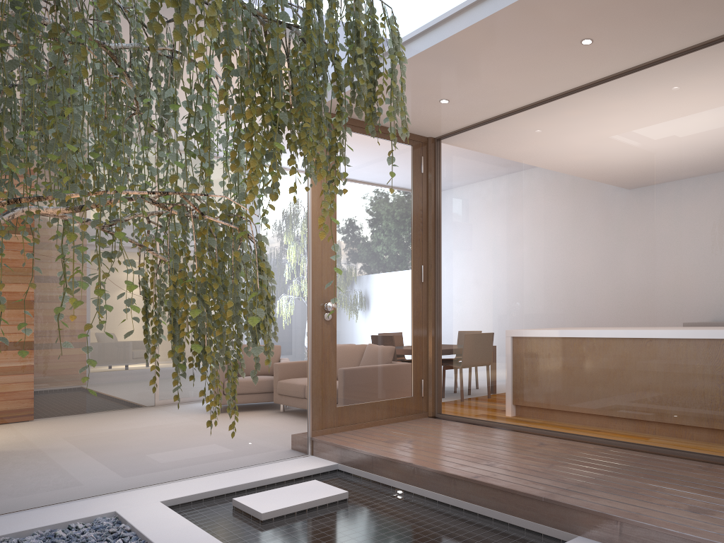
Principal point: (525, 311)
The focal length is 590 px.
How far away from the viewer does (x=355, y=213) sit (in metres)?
4.73

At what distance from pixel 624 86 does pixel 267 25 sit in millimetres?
2865

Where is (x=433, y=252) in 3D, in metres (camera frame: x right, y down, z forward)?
(-0.85, -0.53, 5.23)

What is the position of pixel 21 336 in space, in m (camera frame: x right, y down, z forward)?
(-2.77, 0.14, 3.24)

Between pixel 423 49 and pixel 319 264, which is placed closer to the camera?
pixel 423 49

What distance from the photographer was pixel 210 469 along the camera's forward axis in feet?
12.9

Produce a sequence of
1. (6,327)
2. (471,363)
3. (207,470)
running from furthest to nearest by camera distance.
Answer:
(471,363)
(207,470)
(6,327)

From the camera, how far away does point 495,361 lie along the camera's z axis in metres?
4.72

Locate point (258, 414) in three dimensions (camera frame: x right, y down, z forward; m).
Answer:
(-1.88, 0.72, 4.16)

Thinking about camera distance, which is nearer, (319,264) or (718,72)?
(718,72)

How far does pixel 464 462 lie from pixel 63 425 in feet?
7.49

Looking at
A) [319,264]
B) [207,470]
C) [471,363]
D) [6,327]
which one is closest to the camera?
[6,327]

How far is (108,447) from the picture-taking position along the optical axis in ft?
11.6

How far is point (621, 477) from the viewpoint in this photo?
3.15 metres

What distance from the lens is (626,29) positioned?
10.9 ft

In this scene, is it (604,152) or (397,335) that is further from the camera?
(397,335)

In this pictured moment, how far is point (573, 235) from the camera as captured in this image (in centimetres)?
419

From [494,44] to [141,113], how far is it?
2055 mm

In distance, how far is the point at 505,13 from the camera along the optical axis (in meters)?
3.13

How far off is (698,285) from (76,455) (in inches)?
146

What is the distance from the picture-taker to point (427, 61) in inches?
145

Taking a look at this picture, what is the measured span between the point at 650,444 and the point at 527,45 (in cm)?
256

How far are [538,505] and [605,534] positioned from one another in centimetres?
40
